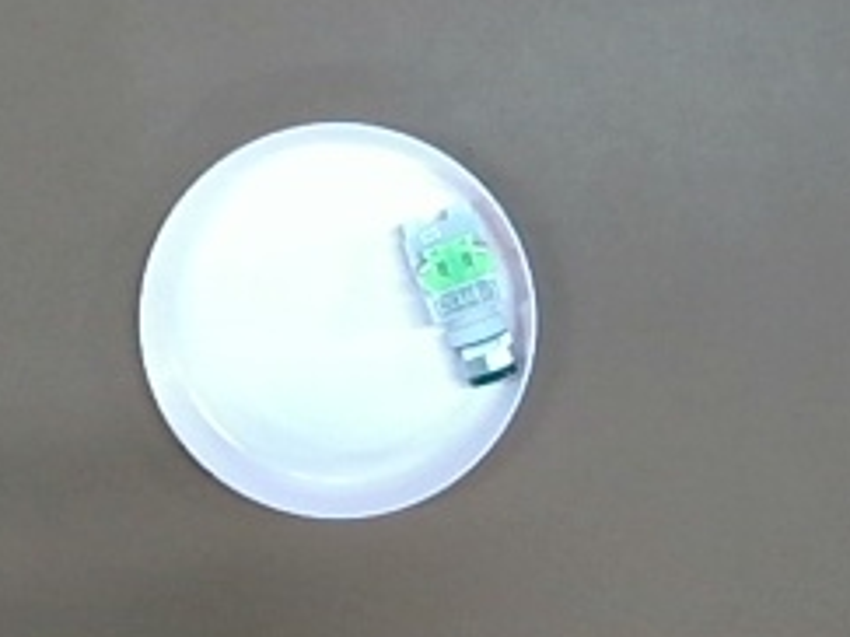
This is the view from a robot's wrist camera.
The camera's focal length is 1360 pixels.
**Question:** width check, the pink plate at (281, 334) vs 40 cm: is it wider
Return a boolean.
**Answer:** False

